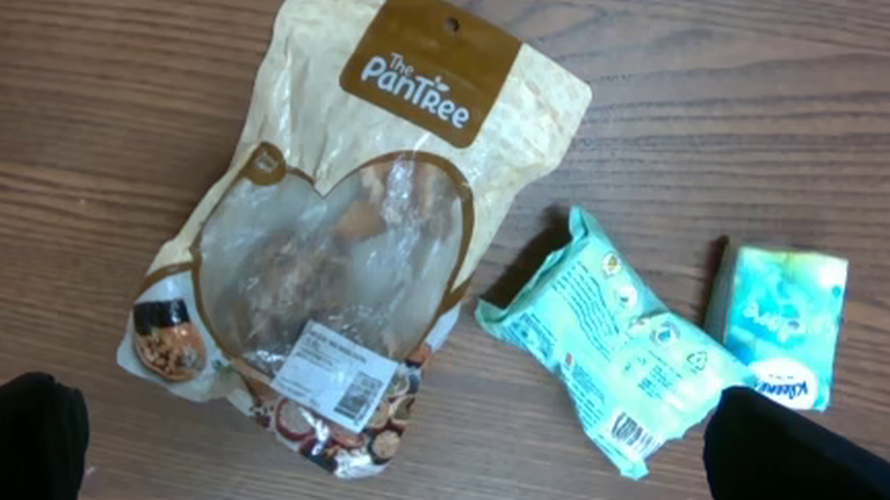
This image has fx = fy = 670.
Q: Holding the teal packet at column 644, row 371 still, which way must the gripper be shifted, left or right as the camera sees it, to end up at the teal packet at column 644, row 371?
A: Right
Q: After a horizontal flip of this photo, the teal packet at column 644, row 371 would be on which side of the gripper: right or left?
A: Left
